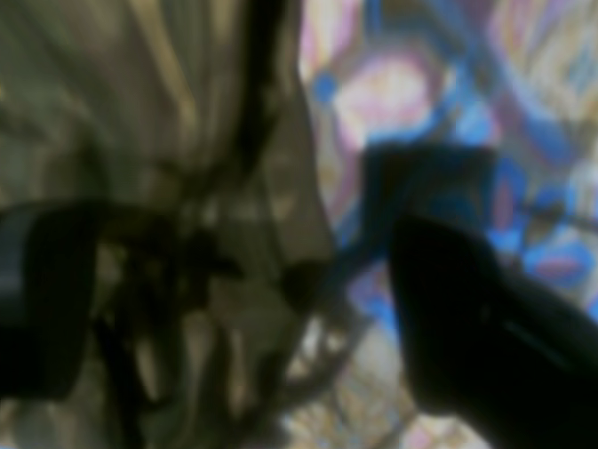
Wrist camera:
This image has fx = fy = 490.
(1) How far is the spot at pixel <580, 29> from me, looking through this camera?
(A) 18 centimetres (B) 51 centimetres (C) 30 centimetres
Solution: A
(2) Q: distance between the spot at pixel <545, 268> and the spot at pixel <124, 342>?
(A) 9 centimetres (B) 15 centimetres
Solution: B
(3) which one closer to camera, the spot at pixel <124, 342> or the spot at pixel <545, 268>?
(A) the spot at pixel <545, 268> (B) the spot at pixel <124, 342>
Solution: B
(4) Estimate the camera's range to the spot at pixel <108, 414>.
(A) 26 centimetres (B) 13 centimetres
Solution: B
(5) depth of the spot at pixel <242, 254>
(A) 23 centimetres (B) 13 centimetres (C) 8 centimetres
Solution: B
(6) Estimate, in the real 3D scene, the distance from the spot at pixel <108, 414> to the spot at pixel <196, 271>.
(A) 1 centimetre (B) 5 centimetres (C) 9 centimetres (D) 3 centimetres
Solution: B
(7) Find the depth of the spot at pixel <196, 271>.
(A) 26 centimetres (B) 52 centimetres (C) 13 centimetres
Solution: C
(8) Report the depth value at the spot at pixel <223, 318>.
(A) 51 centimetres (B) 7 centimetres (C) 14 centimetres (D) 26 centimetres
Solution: C
